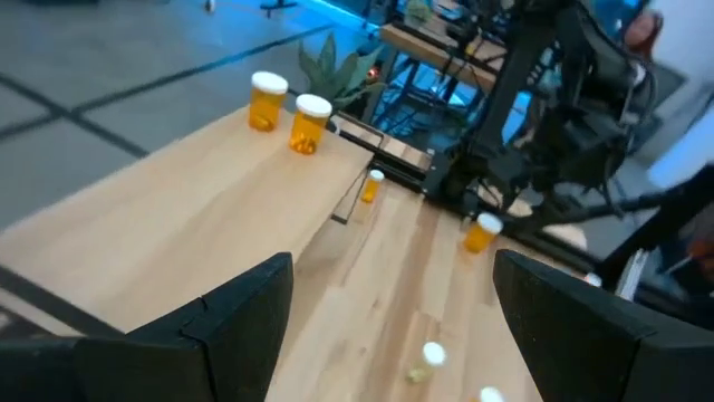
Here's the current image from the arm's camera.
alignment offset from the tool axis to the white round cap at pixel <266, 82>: Left 131 millimeters, up 45 millimeters
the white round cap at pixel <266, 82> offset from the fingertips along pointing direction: 385 millimeters
